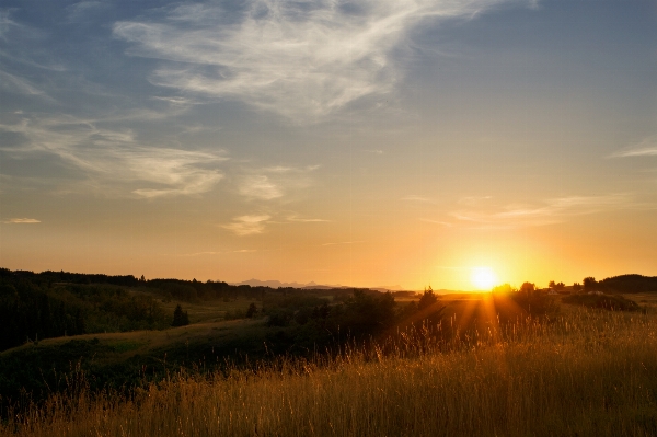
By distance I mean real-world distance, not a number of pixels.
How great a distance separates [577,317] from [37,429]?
17.9 metres

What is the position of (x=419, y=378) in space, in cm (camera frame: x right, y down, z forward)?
(161, 281, 977)

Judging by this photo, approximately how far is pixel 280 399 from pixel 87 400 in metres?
8.11

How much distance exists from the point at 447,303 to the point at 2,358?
31310mm

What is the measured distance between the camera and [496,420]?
7680 mm

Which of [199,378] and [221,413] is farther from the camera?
[199,378]

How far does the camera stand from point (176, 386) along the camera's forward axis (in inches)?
472

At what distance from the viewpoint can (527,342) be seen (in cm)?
1342

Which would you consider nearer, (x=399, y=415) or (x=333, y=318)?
(x=399, y=415)

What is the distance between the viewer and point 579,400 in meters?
8.21

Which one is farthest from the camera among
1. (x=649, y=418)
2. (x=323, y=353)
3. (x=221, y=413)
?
(x=323, y=353)

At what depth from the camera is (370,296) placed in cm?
3350

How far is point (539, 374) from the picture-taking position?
9391 mm

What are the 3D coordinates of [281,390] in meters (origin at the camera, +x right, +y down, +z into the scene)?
(-0.82, 3.04, 9.81)

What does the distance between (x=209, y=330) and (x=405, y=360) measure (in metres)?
32.9

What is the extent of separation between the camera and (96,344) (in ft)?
140

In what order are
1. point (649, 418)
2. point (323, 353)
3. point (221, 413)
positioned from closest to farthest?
point (649, 418) → point (221, 413) → point (323, 353)

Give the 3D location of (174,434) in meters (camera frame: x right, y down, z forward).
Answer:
(-2.16, 3.02, 7.79)

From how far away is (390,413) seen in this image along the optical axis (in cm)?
799

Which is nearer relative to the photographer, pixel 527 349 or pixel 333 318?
pixel 527 349

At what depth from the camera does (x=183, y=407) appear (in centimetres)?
931

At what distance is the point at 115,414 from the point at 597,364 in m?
8.53

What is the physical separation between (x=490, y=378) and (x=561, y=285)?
239 feet
